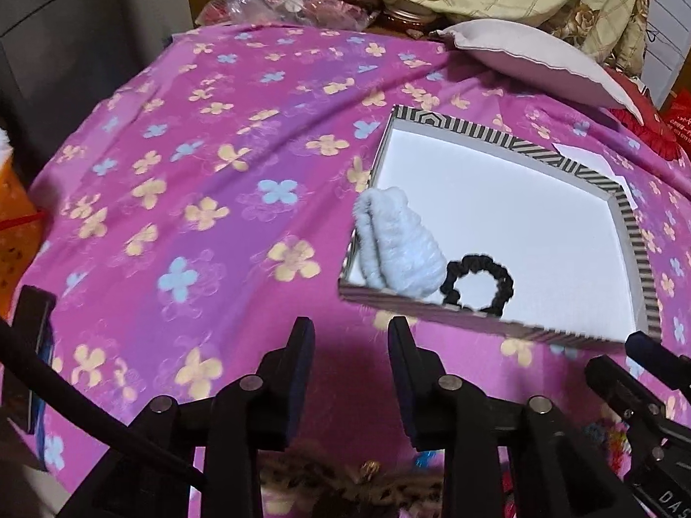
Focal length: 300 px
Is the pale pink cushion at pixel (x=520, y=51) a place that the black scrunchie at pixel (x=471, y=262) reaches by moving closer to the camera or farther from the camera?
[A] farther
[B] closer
A
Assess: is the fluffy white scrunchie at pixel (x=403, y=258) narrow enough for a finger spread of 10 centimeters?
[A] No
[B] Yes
B
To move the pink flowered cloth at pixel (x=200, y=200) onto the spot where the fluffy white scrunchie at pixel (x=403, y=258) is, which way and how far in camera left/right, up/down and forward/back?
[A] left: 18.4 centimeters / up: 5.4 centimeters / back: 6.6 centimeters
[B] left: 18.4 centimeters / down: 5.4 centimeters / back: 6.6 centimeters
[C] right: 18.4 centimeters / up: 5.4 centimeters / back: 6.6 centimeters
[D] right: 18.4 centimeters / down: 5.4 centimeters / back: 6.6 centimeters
D
